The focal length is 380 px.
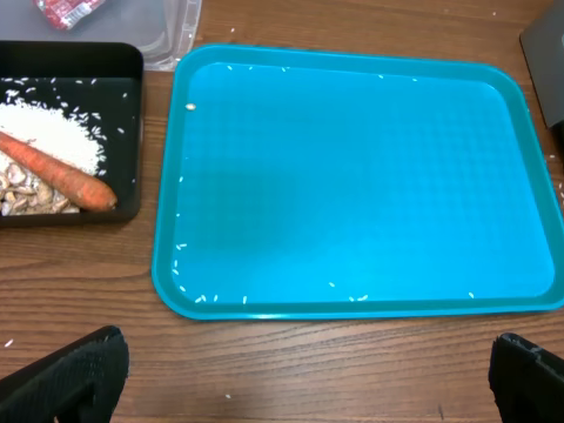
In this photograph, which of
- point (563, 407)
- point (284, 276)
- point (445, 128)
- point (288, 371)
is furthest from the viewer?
point (445, 128)

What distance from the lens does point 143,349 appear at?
0.324 m

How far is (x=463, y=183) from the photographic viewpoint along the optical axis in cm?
40.6

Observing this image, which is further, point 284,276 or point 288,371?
point 284,276

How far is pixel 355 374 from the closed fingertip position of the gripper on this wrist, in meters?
0.262

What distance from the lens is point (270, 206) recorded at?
37.9 cm

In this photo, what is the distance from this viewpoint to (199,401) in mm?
312

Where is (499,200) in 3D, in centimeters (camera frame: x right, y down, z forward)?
(24.0, -1.2, 40.1)

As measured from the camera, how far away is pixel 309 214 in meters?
0.379

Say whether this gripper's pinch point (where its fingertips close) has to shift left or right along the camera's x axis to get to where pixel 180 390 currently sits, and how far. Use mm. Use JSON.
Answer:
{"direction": "left", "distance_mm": 88}

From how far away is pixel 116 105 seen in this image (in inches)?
16.22

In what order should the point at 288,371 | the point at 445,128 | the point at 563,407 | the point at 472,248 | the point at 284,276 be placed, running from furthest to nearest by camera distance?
1. the point at 445,128
2. the point at 472,248
3. the point at 284,276
4. the point at 288,371
5. the point at 563,407

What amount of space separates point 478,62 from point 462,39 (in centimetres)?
4.2

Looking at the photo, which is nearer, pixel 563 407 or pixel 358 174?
pixel 563 407

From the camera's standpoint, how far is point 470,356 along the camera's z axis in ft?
1.110

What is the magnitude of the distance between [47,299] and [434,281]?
0.346 metres

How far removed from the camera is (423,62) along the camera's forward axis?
45.1 centimetres

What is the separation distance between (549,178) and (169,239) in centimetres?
40.6

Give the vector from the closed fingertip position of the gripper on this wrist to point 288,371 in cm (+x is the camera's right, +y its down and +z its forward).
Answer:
(0.0, 10.3, 22.9)

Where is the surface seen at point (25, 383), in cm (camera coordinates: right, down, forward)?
(-4.3, 2.9, 6.7)

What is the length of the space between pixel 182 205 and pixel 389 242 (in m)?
0.205

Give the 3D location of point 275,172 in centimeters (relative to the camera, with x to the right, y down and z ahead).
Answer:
(-0.6, -4.0, 39.4)

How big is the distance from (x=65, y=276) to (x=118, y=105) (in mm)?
182

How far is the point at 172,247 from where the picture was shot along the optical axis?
35.5cm

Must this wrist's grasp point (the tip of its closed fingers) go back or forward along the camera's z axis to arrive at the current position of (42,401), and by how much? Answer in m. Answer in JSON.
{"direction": "back", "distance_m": 0.025}

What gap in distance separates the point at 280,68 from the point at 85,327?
331 mm
